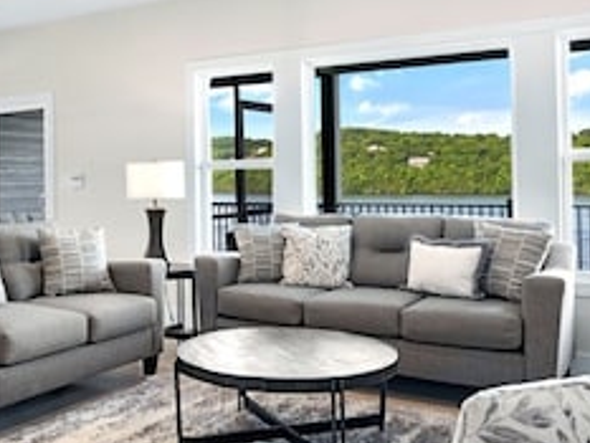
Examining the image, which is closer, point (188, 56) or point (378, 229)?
point (378, 229)

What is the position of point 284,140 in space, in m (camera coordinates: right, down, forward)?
(-0.10, -0.60, 5.58)

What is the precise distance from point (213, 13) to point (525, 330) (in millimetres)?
3228

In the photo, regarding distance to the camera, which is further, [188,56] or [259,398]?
[188,56]

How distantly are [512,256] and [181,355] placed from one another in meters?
2.02

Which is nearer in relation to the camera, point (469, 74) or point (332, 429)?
point (332, 429)

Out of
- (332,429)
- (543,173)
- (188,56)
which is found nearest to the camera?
(332,429)

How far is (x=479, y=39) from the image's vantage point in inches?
194

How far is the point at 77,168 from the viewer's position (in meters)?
6.42

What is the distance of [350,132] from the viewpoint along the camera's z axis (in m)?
5.67

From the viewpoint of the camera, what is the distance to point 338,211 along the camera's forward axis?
572cm

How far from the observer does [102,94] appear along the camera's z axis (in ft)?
20.5

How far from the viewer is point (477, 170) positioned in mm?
5321

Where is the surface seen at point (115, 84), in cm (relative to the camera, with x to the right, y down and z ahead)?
(-152, -115, 618)

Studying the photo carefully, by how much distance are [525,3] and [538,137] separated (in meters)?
0.81

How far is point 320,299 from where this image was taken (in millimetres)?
4414

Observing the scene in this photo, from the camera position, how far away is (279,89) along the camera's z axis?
18.2 feet

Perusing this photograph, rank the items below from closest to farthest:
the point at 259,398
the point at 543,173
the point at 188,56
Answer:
the point at 259,398 → the point at 543,173 → the point at 188,56

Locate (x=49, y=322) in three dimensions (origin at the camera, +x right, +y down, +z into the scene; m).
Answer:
(-1.23, 0.50, 3.71)

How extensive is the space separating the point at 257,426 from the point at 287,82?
2735 mm

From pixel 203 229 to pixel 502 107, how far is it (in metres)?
2.35

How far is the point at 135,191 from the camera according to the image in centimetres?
546
